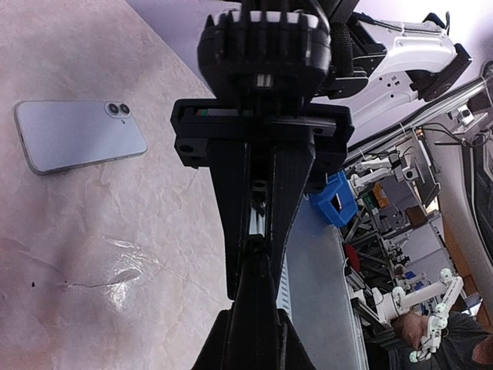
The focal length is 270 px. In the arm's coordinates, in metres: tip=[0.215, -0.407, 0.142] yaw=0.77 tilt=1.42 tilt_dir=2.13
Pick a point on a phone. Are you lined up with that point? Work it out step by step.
Phone: at (65, 135)
Where the gripper would land if it went straight down: (95, 348)
Gap right in the image ≈ -0.101 m
Gap up in the image ≈ 0.149 m
Image right, in the arm's axes = (cos(yaw), sin(yaw)) = (cos(0.77), sin(0.77)) = (0.718, 0.696)
Image up, in the arm's axes = (-sin(yaw), cos(yaw)) = (-0.696, 0.718)
Move = gap right × image right + gap up × image up = -0.101 × (0.718, 0.696) + 0.149 × (-0.696, 0.718) = (-0.176, 0.037) m
Goal = tip + move = (0.215, -0.407) + (-0.176, 0.037) = (0.039, -0.370) m
Length of the move = √((-0.176)² + 0.037²) = 0.180 m
Lined up (within 0.02 m)? 0.180 ≥ 0.02, so no
